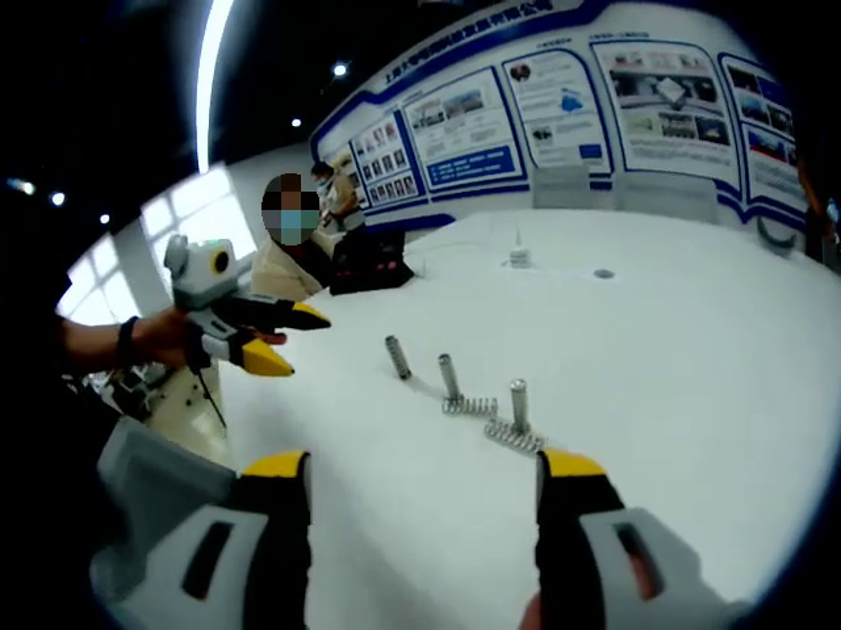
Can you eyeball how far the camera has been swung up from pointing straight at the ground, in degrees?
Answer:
64
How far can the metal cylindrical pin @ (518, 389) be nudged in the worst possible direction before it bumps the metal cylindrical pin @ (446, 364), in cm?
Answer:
6.8
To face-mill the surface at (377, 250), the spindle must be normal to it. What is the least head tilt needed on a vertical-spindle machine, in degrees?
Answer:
54
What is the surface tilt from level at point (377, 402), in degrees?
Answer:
0
